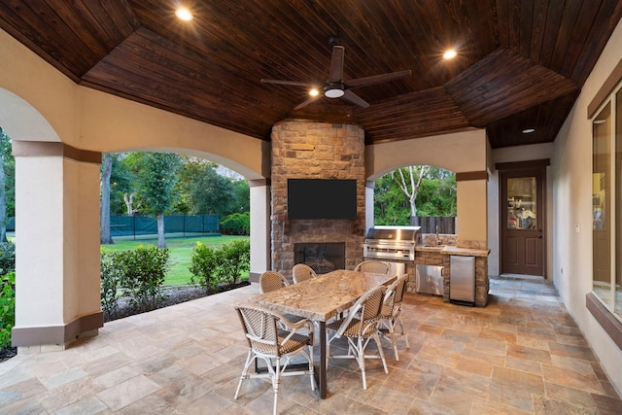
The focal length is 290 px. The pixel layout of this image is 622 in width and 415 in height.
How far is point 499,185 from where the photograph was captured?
716 cm

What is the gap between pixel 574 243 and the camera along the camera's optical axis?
4.14 metres

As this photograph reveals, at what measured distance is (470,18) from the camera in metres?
3.00

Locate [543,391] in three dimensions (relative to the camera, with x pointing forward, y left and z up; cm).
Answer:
(252, -199, -157)

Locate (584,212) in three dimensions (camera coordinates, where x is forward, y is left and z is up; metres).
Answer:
(3.50, -3.25, -0.06)

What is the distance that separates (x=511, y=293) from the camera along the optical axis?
5.68 m

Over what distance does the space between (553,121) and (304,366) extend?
5.54 meters

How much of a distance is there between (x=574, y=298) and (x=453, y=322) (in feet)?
5.69

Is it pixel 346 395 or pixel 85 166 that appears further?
pixel 85 166

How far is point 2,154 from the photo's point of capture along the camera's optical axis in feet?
24.8

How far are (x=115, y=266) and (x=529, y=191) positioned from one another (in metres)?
8.64

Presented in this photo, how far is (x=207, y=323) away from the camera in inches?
164

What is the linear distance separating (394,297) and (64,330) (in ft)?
11.9

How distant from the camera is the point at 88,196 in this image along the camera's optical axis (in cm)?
361

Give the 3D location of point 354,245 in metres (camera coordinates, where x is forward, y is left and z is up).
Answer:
(5.90, -0.87, -0.76)

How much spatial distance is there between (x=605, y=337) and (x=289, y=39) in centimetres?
442

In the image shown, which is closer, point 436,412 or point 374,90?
point 436,412

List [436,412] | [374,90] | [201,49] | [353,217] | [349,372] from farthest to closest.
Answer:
1. [353,217]
2. [374,90]
3. [201,49]
4. [349,372]
5. [436,412]

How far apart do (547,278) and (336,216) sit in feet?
16.9

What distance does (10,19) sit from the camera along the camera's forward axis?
8.13ft

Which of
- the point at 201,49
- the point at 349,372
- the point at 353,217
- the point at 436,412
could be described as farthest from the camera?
the point at 353,217

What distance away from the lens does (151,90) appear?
3.97 metres

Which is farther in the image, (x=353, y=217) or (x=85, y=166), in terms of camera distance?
(x=353, y=217)
